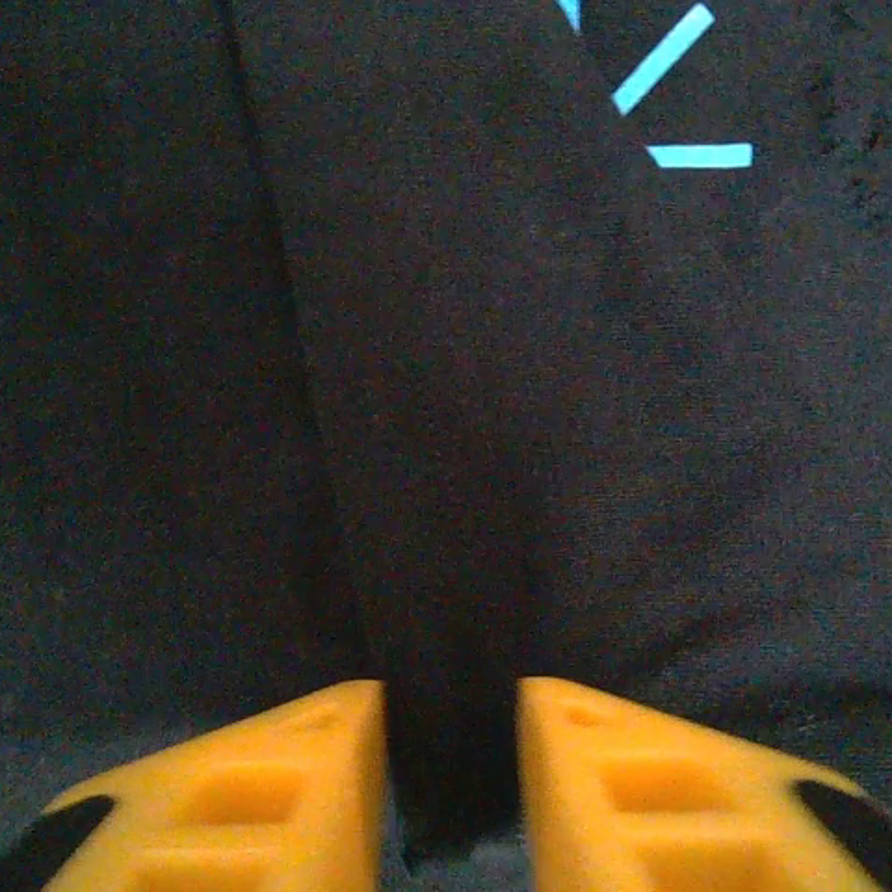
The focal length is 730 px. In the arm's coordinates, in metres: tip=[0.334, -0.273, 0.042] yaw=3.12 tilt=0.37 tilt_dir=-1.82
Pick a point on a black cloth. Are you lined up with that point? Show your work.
Black cloth: pixel (433, 465)
Going straight down, the gripper lands at: (441, 657)
Offset right in the image ≈ -0.001 m
Offset up in the image ≈ 0.030 m
Image right, in the arm's axes = (cos(yaw), sin(yaw)) = (cos(3.12), sin(3.12)) = (-1.000, 0.022)
Image up, in the arm's axes = (-sin(yaw), cos(yaw)) = (-0.022, -1.000)
Move = offset right * image right + offset up * image up = -0.001 * (-1.000, 0.022) + 0.030 * (-0.022, -1.000) = (0.000, -0.030) m
Target = tip + move = (0.334, -0.273) + (0.000, -0.030) = (0.334, -0.303) m
Length of the move = sqrt(0.000^2 + (-0.030)^2) = 0.030 m
Lined up (within 0.02 m)? 0.030 >= 0.02, so no
